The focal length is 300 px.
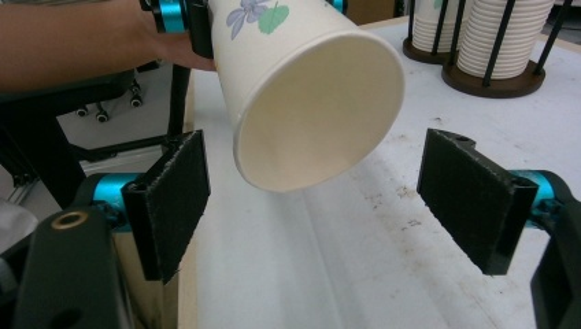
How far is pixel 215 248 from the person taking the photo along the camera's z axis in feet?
0.737

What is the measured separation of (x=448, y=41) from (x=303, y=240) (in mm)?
345

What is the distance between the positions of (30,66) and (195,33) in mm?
252

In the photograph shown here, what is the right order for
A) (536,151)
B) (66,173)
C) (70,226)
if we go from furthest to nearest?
(66,173)
(536,151)
(70,226)

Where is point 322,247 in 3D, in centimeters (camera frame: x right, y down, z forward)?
(2.3, 6.0, 21.4)

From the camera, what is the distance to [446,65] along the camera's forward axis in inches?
14.91

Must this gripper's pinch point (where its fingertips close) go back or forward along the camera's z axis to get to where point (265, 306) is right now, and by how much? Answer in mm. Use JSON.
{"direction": "forward", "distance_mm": 75}

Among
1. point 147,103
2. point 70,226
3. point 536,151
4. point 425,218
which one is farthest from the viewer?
point 147,103

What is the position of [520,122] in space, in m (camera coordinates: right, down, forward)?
(0.228, -0.041, 0.293)

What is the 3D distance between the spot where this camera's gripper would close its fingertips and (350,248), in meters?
0.117

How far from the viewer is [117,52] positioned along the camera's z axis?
27.6 cm

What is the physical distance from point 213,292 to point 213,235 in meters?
0.048

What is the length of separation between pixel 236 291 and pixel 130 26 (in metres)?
0.239

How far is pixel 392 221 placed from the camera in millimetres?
223

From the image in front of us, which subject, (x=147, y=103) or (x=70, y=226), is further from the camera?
(x=147, y=103)

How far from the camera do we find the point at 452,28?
0.382 metres

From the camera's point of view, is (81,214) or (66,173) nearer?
(81,214)

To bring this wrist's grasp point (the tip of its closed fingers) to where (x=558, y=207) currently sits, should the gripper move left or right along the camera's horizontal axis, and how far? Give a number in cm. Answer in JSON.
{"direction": "right", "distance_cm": 5.3}

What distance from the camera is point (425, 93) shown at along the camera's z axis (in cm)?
35.4

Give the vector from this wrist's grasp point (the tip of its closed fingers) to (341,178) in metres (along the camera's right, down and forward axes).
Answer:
(0.037, 0.007, 0.152)

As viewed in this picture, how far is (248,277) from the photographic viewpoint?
8.00 inches

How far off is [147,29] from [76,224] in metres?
0.245

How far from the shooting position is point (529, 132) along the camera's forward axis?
0.280 meters

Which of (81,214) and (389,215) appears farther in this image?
(389,215)

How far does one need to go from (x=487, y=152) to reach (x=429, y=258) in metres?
0.130

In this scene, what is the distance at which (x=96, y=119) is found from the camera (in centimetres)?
182.1

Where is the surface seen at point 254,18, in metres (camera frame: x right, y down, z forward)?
(-0.013, -0.051, 0.105)
